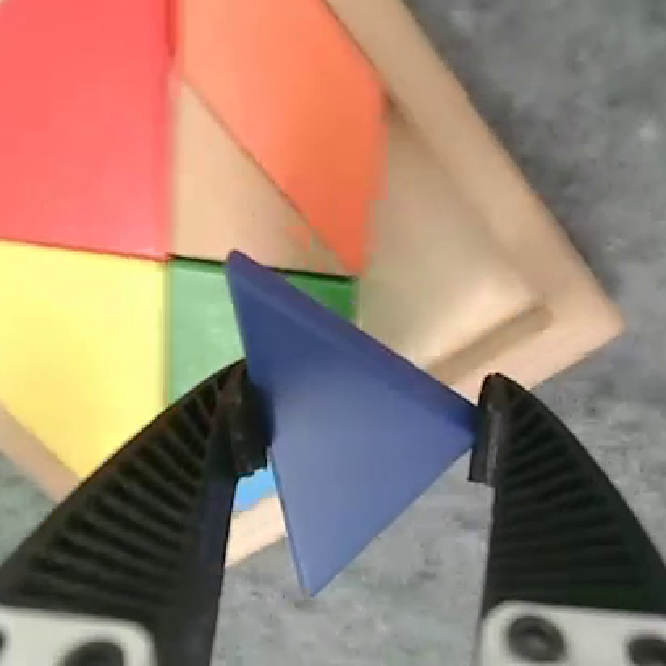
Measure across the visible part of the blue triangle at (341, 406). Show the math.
True size ~ 2.8 cm
Opposite edges: (270, 423), (439, 383)
Apparent size = sqrt((439 - 270)**2 + (423 - 383)**2) = 174 px
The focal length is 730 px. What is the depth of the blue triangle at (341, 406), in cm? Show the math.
Distance = focal length * true size / apparent size = 730 * 2.8 / 174 = 11.7 cm
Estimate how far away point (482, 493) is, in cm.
16.3
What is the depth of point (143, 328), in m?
0.15
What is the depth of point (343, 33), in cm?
12.3
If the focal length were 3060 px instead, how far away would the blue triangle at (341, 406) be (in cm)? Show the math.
Distance = focal length * true size / apparent size = 3060 * 2.8 / 174 = 49.2 cm
